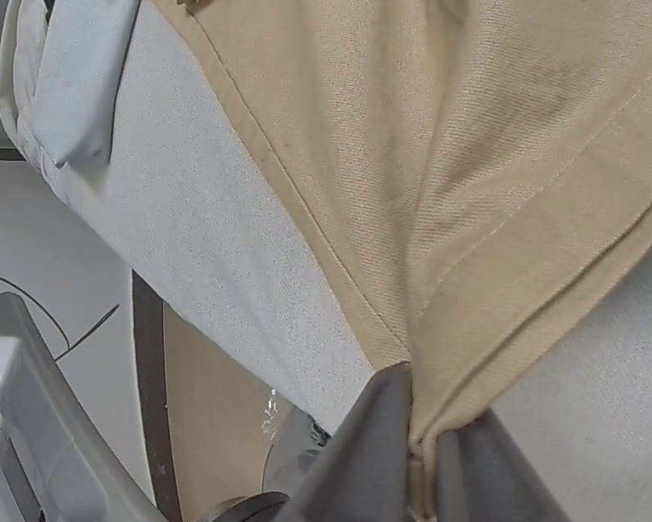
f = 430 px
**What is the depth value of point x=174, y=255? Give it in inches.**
11.5 inches

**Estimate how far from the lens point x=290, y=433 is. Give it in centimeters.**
53.2 centimeters

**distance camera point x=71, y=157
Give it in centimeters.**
33.7 centimeters

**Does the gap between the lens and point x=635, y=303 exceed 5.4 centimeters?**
yes

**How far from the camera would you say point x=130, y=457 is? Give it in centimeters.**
138.9 centimeters

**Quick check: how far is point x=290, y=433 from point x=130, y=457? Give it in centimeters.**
114.4 centimeters

